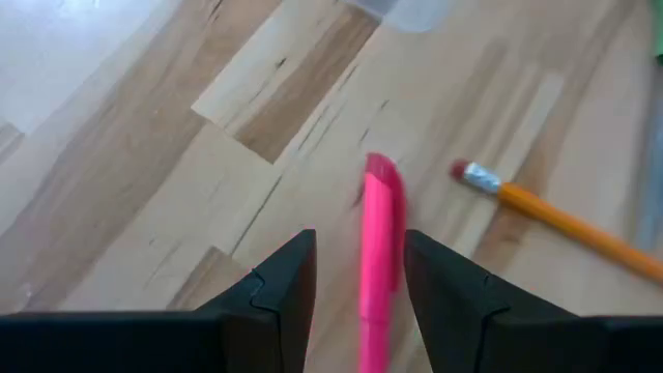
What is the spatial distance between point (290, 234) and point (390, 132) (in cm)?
6.1

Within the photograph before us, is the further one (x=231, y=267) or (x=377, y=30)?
(x=377, y=30)

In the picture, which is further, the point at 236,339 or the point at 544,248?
the point at 544,248

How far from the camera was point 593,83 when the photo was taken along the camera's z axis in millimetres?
158

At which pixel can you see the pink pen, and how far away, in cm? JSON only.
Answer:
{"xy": [380, 244], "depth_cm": 12.7}

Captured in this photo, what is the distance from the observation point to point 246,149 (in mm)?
140

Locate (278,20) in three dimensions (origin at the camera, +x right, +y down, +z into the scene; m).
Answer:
(-0.026, -0.079, 0.155)

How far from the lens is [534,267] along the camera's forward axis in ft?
0.446

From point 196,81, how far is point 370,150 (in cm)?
8.2

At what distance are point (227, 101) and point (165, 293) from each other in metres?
0.082

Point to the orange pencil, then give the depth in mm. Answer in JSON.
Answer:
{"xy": [559, 219], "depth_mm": 137}

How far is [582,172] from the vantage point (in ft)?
0.482

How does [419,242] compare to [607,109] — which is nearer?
[419,242]

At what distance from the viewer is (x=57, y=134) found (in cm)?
13.7

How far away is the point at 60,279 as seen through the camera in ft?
0.407

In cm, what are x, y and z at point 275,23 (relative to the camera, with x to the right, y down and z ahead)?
(-2.7, -7.7, 15.5)

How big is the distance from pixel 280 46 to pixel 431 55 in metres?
0.070

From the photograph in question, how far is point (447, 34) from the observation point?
15.9cm

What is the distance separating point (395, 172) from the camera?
0.132m
